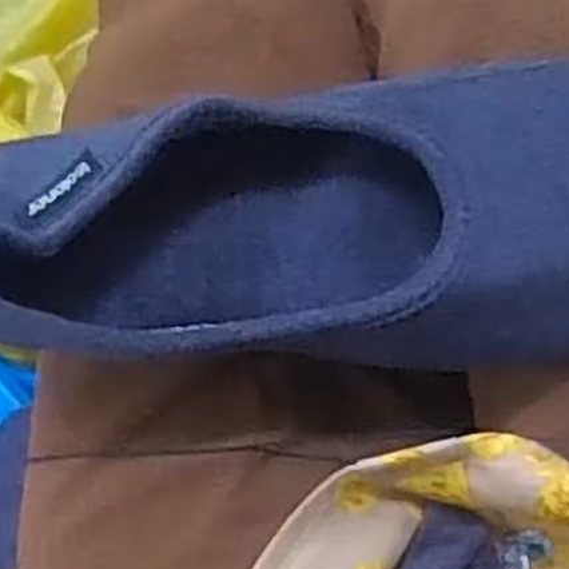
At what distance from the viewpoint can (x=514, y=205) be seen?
29.6 centimetres

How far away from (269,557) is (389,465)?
47 mm

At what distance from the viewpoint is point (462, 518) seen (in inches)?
12.92

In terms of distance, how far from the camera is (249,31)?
396 millimetres

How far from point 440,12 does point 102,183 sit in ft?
0.509

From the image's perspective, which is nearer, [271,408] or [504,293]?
[504,293]

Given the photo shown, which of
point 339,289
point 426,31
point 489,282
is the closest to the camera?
point 489,282

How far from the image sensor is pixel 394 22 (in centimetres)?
42.7

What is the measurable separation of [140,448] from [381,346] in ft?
0.304

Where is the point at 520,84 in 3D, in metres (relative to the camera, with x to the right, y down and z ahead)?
(0.073, -0.062, 0.316)

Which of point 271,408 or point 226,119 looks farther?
point 271,408

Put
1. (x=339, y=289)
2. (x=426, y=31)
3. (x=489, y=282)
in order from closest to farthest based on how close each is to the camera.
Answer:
(x=489, y=282) → (x=339, y=289) → (x=426, y=31)

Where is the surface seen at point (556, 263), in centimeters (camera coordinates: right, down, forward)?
(7.9, -0.6, 29.4)

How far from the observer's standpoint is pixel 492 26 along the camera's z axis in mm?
359

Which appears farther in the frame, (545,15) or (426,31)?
(426,31)

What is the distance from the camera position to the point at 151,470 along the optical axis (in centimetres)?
34.3

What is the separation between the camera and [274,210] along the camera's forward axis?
34.3 cm

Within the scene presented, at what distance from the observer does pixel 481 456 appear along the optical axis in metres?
0.296

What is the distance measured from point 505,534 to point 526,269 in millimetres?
91

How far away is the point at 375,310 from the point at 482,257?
1.36 inches

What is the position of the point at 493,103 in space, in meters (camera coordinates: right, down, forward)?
(0.064, -0.055, 0.312)

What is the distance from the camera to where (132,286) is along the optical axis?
1.122 ft

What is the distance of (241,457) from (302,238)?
76mm
